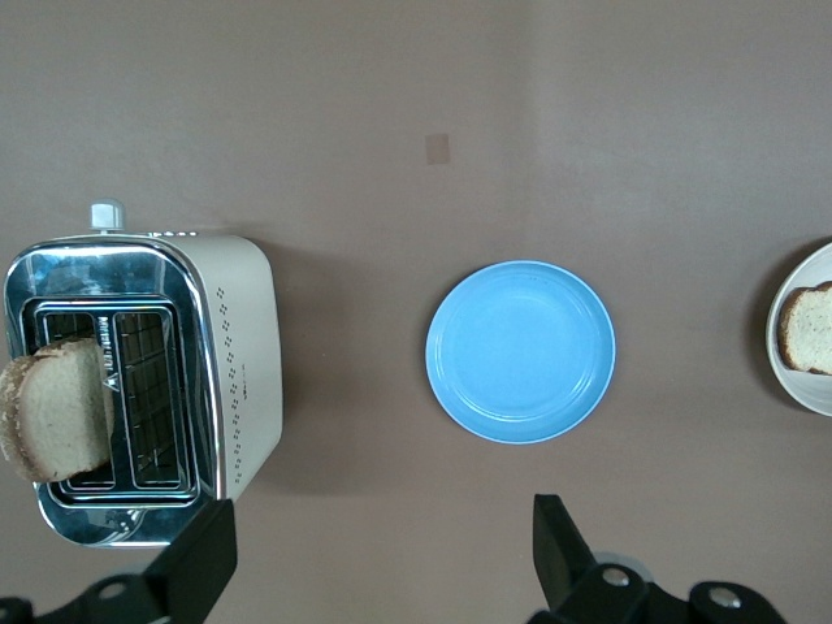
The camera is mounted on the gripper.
With depth held fixed, what translation aligns the gripper with the toaster in mm?
Answer: 167 mm left, 53 mm up
Relative to my gripper, is the plate near (521, 338) on the left or the right?
Answer: Right
Distance of the bread slice near (56, 403) from the gripper fingertips in mm?
Answer: 316 mm
What's the approach-axis offset to the plate near (521, 338) from the fingertips in mm?
Answer: 380 mm
Still short of the toaster after the jaws advance 120 mm straight ahead? Reply YES or NO.
Answer: YES
